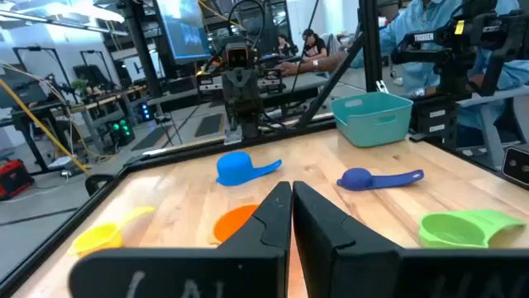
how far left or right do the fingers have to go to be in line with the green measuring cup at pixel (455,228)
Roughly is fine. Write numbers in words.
right by twenty centimetres
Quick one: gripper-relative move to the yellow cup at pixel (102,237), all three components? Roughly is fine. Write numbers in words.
left by twenty-seven centimetres, down by twenty-two centimetres, forward by twenty-five centimetres
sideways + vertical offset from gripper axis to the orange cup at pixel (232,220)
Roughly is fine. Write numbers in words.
left by six centimetres, down by fifteen centimetres
